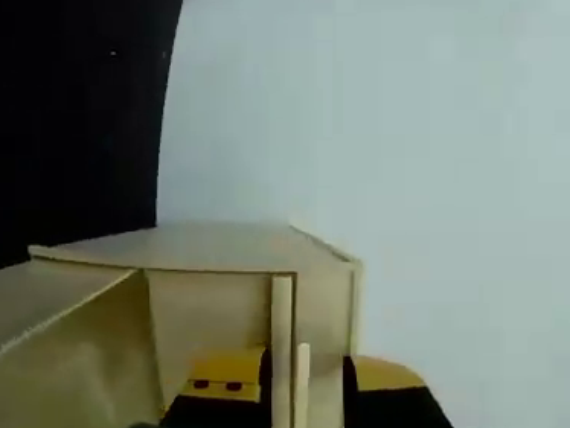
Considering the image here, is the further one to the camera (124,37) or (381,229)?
(381,229)

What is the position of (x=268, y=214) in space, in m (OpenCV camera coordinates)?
(-0.014, 0.000, 0.283)

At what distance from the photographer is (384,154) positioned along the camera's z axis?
29.0 centimetres

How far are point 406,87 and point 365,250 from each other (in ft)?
0.551

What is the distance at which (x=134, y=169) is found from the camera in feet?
0.731

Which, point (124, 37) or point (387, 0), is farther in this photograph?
point (387, 0)

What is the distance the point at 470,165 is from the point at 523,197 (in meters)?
0.090

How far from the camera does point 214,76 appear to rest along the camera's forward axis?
276mm

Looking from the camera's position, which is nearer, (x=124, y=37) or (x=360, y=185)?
(x=124, y=37)

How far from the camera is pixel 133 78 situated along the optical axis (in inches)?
7.78

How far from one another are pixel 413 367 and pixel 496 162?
0.244 meters

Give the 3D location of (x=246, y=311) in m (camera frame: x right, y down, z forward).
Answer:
(-0.015, 0.035, 0.114)

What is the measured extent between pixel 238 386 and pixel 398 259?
0.802 feet

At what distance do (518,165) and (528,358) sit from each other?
0.260m

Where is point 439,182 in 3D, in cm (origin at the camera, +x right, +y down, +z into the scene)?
(15.3, -3.2, 29.5)

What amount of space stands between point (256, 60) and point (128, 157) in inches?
5.95

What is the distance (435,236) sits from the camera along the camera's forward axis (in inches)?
11.63

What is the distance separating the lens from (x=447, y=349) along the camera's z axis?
0.982ft

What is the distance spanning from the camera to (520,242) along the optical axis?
0.996ft

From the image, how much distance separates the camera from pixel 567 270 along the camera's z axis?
0.311 meters

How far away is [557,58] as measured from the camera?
12.06 inches
